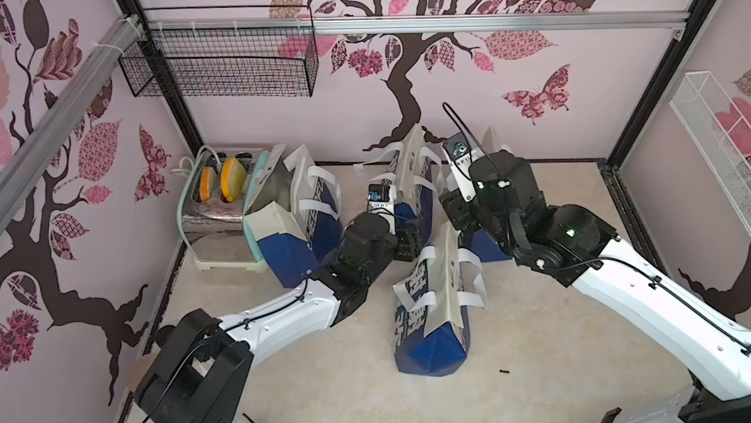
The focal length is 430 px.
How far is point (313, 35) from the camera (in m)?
0.94
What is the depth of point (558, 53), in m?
1.02
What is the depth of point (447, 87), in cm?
110.5
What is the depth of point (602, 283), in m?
0.45
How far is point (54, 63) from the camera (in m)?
0.71
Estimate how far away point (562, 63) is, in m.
1.05
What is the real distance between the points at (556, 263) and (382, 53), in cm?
72.9
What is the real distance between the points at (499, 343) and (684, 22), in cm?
80.9
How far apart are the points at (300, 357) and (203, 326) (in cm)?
48.2
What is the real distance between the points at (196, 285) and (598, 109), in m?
1.11
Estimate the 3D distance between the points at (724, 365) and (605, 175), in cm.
90.0
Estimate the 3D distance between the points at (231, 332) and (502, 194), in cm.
34.4
